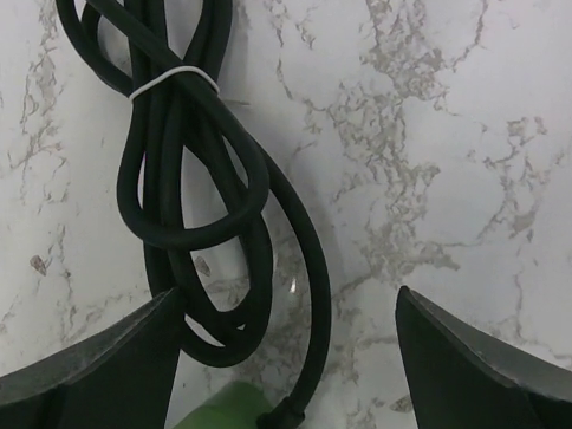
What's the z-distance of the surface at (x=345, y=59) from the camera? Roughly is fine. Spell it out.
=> eighteen centimetres
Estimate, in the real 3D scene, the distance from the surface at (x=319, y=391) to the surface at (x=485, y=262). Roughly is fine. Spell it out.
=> eight centimetres
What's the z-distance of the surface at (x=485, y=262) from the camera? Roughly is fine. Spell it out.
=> sixteen centimetres
